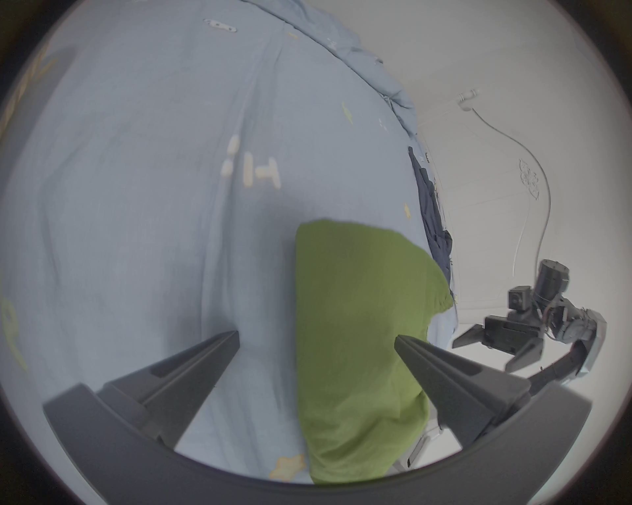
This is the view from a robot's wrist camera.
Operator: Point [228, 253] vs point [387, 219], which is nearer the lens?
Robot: Point [228, 253].
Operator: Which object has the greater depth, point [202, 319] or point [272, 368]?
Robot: Point [272, 368].
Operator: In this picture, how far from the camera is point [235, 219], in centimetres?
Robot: 9.7 centimeters.
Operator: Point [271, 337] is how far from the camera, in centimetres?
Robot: 10.1 centimeters.
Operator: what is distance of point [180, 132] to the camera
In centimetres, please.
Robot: 7.5 centimeters.
